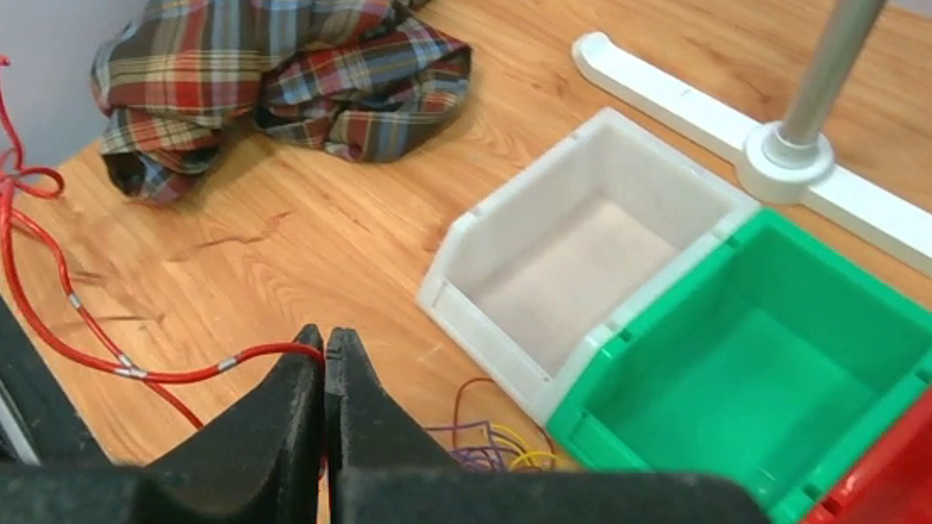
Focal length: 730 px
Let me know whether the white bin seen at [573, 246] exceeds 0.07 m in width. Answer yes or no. Yes
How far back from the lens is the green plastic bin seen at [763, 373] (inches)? 17.8 in
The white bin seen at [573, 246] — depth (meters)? 0.527 m
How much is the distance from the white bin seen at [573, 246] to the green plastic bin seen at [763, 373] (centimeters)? 14.7 cm
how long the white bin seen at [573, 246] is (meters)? 0.185 m
